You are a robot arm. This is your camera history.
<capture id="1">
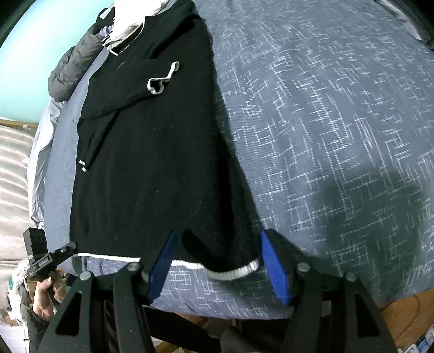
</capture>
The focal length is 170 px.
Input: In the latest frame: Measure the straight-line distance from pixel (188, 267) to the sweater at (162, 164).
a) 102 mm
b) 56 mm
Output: a
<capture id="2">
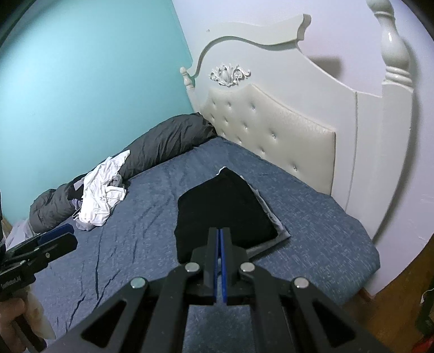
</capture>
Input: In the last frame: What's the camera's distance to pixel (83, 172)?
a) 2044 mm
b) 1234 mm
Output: b
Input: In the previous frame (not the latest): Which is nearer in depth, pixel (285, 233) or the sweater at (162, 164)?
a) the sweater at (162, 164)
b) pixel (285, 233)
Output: b
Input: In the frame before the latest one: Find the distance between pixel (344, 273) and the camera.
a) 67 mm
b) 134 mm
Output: a
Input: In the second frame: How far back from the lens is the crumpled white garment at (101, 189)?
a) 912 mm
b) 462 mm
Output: a
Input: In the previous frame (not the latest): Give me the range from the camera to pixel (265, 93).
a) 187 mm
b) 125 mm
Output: b
